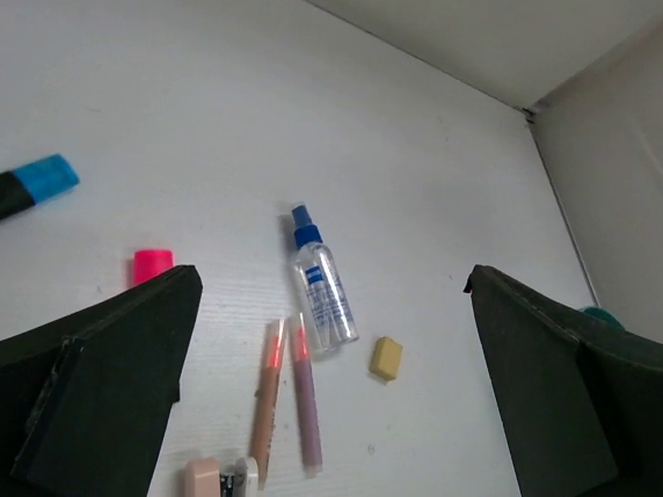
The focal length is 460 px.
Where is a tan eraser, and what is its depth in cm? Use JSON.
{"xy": [203, 473], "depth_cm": 26.9}
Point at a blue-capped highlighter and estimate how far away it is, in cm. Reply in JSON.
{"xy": [9, 192], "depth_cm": 28.0}
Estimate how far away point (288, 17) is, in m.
0.558
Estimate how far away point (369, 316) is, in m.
0.425
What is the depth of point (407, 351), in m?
0.434
